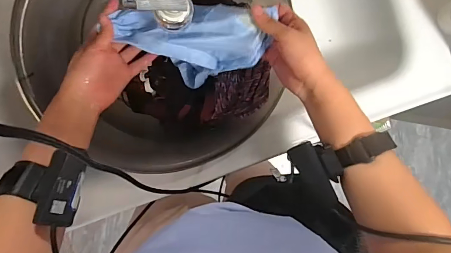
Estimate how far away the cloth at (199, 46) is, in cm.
50.2
